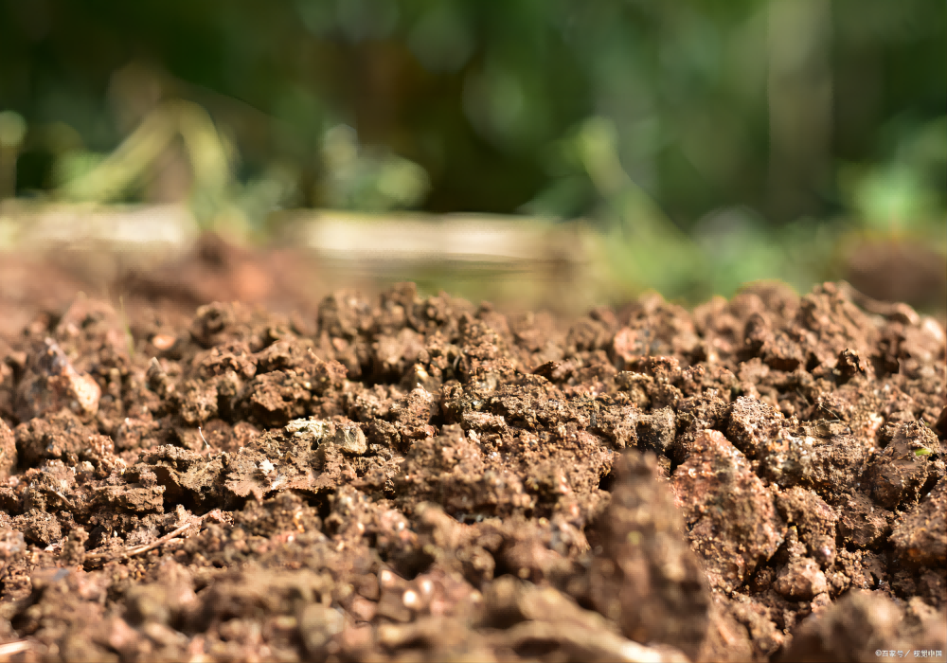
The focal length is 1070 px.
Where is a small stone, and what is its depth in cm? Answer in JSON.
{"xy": [57, 387], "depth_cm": 28.8}
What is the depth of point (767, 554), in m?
0.238
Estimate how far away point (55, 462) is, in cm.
26.7
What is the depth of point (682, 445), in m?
0.253
